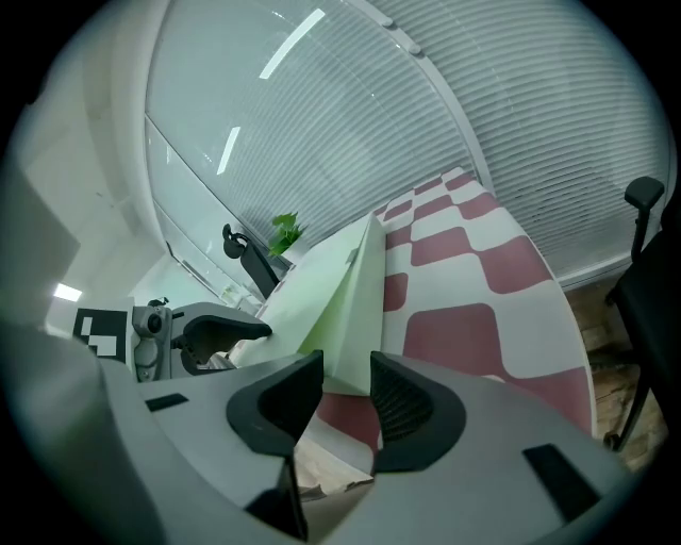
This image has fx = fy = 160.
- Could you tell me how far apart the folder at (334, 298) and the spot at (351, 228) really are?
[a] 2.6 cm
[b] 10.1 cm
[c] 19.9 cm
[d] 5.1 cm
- c
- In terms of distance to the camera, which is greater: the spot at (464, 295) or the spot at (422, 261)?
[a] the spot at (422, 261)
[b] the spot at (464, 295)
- a
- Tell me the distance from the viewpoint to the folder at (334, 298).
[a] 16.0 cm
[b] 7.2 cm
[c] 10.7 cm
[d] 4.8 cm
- a
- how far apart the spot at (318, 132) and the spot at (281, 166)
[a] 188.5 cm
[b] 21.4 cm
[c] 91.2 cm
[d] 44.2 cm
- b
